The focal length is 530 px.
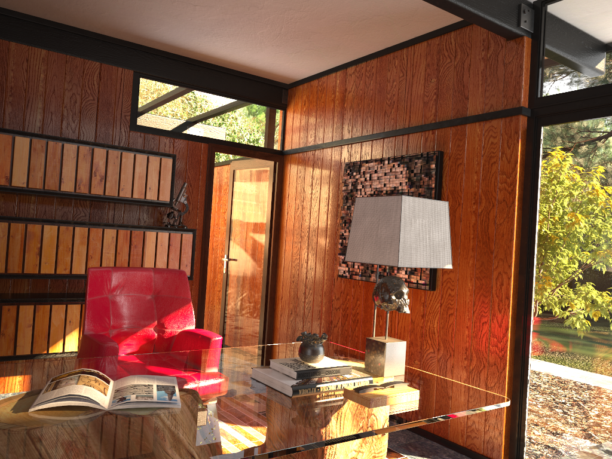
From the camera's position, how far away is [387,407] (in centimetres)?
176

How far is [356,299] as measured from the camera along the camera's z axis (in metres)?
3.90

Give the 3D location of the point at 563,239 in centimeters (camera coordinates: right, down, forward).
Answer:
(133, 5, 274)

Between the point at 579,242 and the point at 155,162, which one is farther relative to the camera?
the point at 155,162

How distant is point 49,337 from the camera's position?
11.3 ft

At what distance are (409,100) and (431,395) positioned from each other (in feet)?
7.33

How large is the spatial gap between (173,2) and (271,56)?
3.35 ft

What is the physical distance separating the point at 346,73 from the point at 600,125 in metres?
2.04

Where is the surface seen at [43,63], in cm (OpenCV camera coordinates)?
(-182, -115, 367)

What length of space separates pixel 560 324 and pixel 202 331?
1.86m

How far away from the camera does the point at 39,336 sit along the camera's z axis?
340 cm

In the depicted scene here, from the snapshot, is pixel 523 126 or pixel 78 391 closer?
pixel 78 391

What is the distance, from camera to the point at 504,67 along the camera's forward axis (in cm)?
300

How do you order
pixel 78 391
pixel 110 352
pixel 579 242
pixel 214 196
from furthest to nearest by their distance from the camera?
pixel 214 196 → pixel 579 242 → pixel 110 352 → pixel 78 391

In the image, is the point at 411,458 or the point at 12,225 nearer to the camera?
the point at 411,458

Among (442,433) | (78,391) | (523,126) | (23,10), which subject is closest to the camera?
(78,391)

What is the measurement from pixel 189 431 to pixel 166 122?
321 centimetres

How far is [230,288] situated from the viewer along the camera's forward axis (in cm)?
519

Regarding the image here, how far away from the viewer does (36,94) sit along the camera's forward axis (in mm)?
3642

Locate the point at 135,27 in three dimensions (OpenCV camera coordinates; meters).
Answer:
(-1.19, -1.41, 3.69)

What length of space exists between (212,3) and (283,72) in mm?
1309

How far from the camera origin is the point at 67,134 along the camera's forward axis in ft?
12.4

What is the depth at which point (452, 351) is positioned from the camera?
10.4 ft
